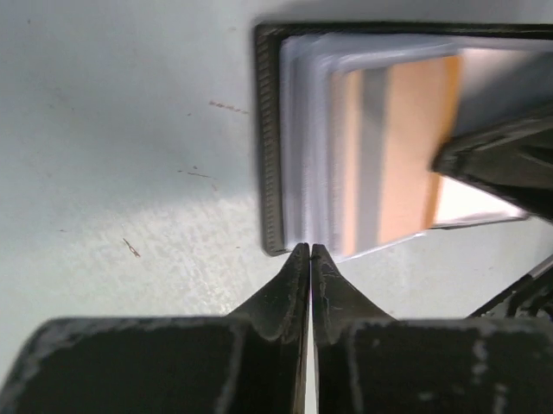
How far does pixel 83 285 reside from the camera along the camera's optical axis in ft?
0.499

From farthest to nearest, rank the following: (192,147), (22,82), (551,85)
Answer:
(551,85) → (192,147) → (22,82)

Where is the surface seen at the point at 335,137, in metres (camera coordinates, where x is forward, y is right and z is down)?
(0.140, 0.023, -0.027)

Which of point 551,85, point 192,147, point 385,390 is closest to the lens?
point 385,390

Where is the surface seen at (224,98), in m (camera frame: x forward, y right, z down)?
(0.140, -0.019, -0.040)

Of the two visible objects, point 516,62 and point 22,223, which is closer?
point 22,223

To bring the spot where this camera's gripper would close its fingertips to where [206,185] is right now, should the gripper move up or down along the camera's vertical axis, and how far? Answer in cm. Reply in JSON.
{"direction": "up", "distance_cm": 2.7}

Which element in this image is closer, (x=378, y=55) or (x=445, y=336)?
(x=445, y=336)

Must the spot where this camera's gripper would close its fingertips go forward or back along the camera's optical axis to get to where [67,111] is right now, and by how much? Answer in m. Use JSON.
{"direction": "back", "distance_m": 0.027}

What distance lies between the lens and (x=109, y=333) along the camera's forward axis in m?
0.035

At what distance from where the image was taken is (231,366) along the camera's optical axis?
1.31 inches

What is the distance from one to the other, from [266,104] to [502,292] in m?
0.349

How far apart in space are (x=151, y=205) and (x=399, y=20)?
0.130m

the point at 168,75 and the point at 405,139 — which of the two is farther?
the point at 405,139

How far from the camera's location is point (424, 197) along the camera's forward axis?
0.574 ft

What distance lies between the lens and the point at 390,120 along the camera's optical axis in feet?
0.476

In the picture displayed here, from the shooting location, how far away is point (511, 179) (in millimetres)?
155

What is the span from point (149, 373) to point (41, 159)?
116mm

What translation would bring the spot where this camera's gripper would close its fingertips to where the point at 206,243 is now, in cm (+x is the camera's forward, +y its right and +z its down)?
(2.0, -4.4, -0.2)

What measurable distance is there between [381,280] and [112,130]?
18.7 centimetres

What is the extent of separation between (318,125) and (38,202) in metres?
0.099

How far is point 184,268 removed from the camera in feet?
0.555

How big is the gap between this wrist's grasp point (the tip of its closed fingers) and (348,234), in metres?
0.028

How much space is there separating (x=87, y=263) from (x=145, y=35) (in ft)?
0.282

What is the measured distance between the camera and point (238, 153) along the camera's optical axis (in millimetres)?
154

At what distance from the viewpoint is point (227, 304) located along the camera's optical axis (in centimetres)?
19.2

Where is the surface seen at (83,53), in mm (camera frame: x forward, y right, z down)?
(116, -57, -46)
